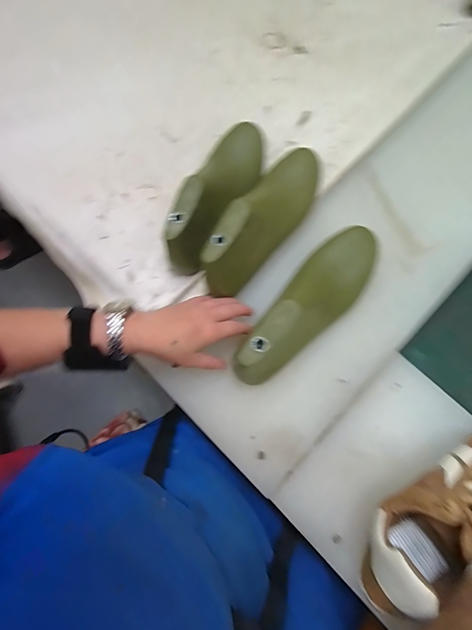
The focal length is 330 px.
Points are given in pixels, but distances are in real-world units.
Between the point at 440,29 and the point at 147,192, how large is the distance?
64.2cm

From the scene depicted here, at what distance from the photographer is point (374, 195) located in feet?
1.649

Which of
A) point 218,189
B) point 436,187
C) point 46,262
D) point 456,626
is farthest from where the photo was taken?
point 46,262

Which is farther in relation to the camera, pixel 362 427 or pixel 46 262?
pixel 46 262

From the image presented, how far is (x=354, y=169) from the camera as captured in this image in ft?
1.676

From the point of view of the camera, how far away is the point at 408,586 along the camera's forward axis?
0.962 ft

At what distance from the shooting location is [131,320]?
1.134ft

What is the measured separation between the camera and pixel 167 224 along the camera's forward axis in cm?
40.1

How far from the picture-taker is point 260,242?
0.414 m

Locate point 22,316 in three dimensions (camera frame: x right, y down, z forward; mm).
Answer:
(-211, 2, 322)

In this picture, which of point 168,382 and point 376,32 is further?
point 376,32

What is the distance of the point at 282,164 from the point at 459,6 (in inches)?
21.04

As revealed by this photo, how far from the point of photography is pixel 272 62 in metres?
0.603

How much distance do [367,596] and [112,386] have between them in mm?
981

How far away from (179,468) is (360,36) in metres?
0.813

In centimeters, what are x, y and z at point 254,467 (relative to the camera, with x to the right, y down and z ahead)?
(2.2, 18.2, 38.8)

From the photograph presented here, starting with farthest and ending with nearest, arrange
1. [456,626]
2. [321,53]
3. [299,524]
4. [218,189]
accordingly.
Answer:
[321,53], [218,189], [299,524], [456,626]

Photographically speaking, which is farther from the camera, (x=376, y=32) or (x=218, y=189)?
(x=376, y=32)

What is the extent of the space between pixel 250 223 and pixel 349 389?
0.241 meters

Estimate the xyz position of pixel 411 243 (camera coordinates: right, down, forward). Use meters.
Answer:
(0.258, -0.105, 0.481)

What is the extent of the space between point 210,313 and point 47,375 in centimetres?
92.7

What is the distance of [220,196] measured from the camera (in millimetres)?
430

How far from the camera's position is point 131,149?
55.0cm
